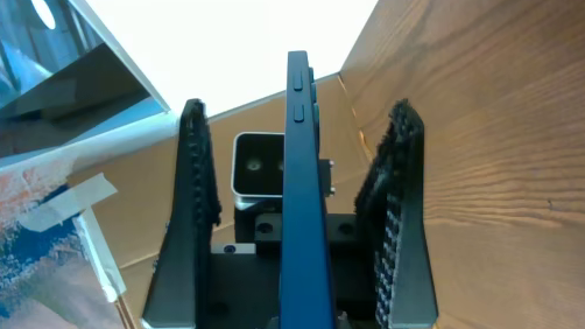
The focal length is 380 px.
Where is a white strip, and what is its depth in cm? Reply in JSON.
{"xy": [94, 189], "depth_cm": 75.5}
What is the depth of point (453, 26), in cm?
41.1
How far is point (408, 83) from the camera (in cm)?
55.0
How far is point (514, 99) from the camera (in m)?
0.368
